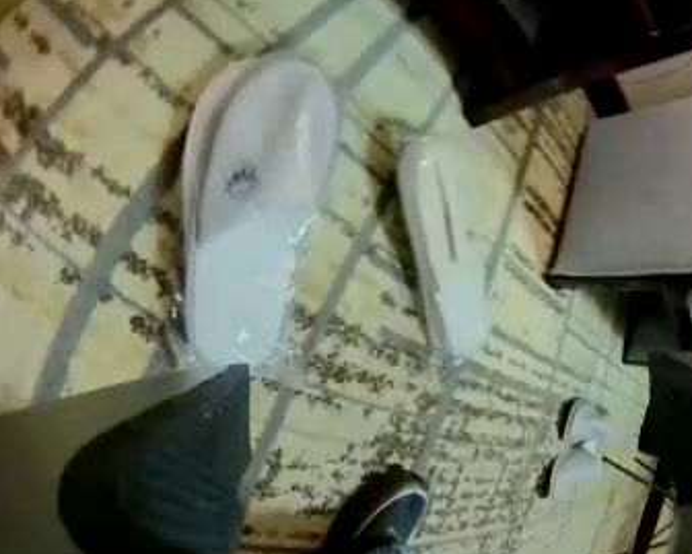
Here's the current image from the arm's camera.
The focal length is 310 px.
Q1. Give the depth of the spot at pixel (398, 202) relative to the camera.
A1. 389 millimetres

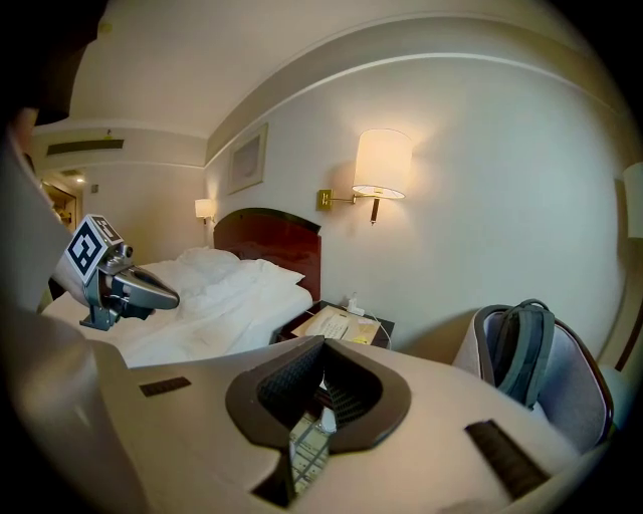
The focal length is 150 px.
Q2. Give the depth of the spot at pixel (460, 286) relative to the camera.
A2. 590 millimetres

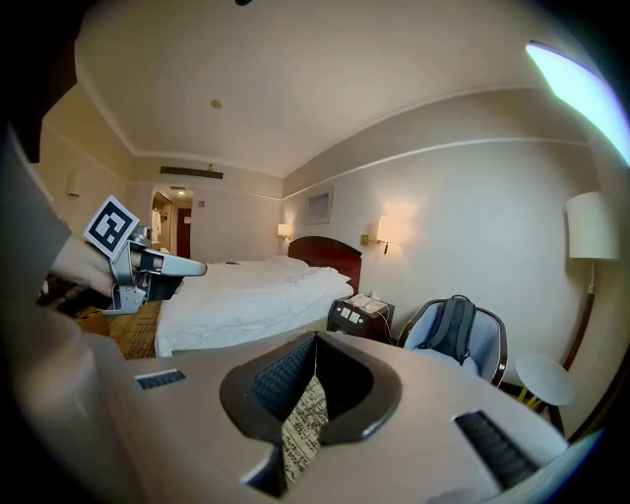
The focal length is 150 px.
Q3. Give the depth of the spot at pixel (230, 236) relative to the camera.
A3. 3199 millimetres

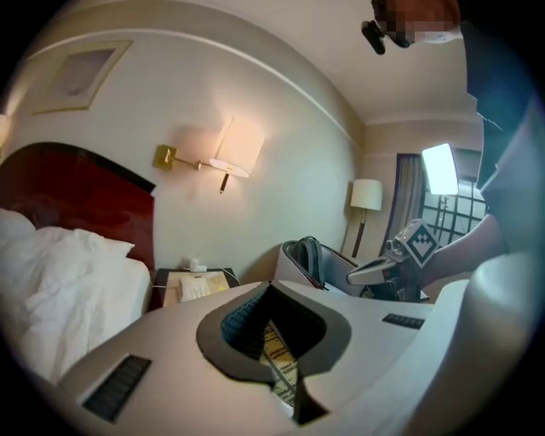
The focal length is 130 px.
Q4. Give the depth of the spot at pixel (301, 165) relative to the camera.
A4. 1127 millimetres

